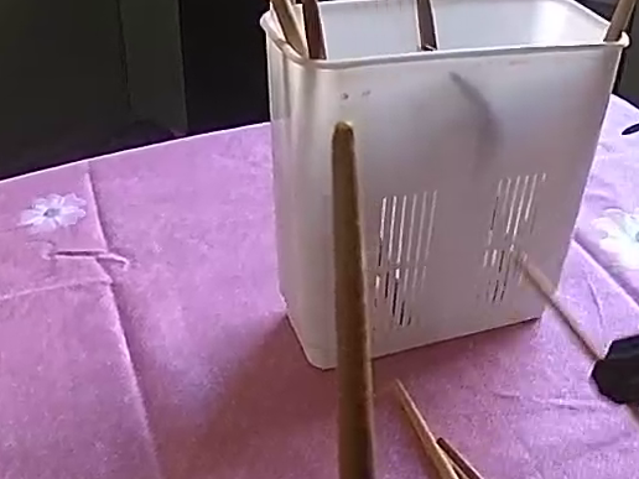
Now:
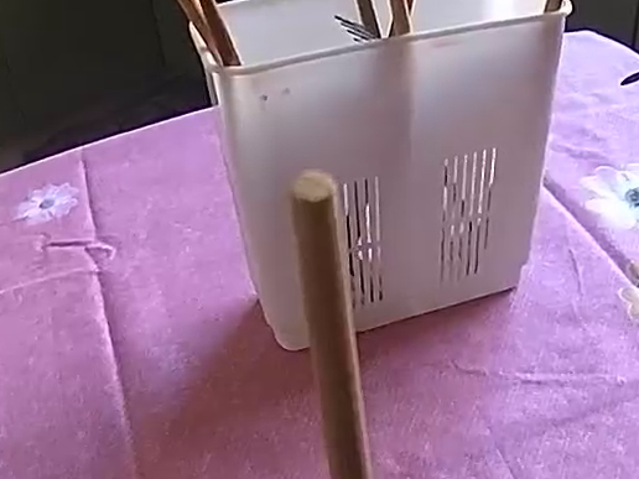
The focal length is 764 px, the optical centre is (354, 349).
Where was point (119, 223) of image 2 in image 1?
[131, 235]
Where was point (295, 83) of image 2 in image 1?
[375, 84]
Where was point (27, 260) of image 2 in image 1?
[33, 267]
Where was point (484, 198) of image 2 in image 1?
[522, 225]
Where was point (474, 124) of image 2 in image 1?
[534, 145]
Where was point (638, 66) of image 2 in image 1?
[636, 118]
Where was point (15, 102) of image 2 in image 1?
out of view
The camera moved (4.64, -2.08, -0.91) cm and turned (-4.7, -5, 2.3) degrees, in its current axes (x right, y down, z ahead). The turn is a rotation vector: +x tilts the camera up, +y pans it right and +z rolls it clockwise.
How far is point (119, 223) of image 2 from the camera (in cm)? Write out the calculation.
In image 1: (131, 235)
Lens distortion: too large to triangulate
Estimated depth ≈ 44.2 cm
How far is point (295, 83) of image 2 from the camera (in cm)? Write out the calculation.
In image 1: (375, 84)
Lens distortion: too large to triangulate
Estimated depth ≈ 25.4 cm
